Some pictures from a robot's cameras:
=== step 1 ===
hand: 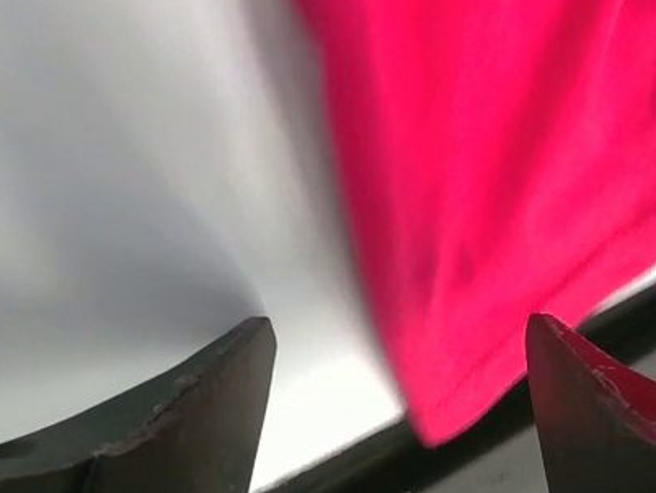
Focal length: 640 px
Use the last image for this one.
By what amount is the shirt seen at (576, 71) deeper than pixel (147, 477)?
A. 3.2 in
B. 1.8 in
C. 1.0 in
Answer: A
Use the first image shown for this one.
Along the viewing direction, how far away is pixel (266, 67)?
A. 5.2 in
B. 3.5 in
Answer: A
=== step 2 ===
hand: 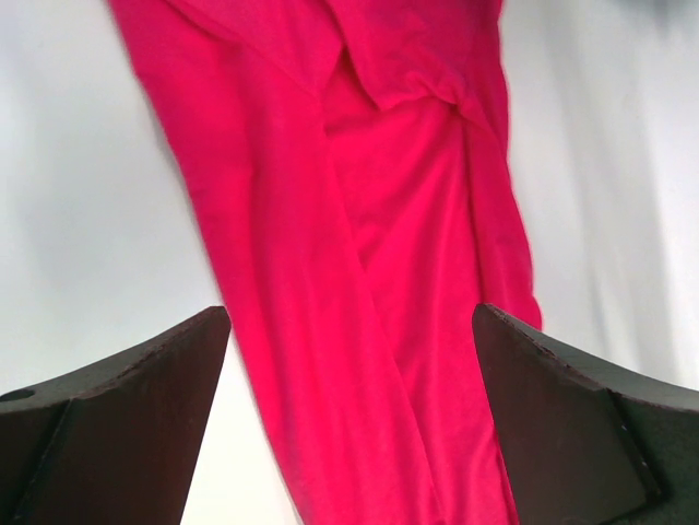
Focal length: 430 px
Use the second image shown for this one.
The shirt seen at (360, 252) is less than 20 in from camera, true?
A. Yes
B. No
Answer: A
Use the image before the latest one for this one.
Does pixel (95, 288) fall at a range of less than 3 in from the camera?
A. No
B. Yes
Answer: A
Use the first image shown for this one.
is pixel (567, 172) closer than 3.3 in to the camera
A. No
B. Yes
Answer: A
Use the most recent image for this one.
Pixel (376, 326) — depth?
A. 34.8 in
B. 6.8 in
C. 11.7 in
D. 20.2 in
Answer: C
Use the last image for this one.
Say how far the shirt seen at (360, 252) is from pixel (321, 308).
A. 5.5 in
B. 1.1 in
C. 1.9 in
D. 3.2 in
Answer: C
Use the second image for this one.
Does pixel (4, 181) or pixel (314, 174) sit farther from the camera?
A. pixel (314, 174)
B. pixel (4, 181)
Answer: A
